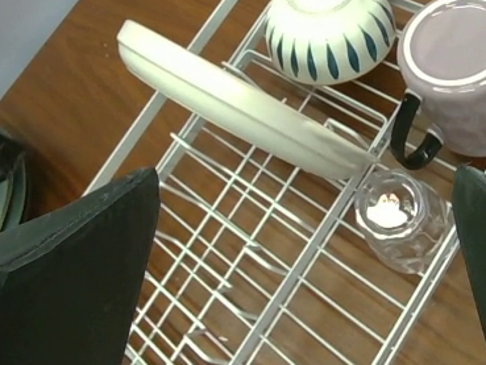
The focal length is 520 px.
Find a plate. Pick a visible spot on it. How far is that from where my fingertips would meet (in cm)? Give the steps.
Where the fingertips would meet: pixel (303, 177), depth ≈ 14.9 cm
Plate: pixel (187, 79), depth ≈ 26.8 cm
Ahead = object depth - fingertip depth = 26.8 - 14.9 = 11.9 cm
Right of the fingertips ≈ -6.1 cm
Down from the fingertips ≈ -3.6 cm
Distance = √(ahead² + right² + down²) = √(11.9² + (-6.1)² + (-3.6)²) = 13.8 cm
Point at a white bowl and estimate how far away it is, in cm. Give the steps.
Position in the image: (331, 20)
Opposite edges: (266, 26), (394, 26)
Size in the image = 394 - 266 = 128 px
Physical size ≈ 10.4 cm
Distance = focal length · physical size / size in the image = 520 · 10.4 / 128 = 42.2 cm
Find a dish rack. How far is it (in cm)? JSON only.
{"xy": [269, 318], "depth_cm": 40.3}
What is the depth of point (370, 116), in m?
0.470
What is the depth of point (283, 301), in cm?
42.2
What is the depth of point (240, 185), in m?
0.494
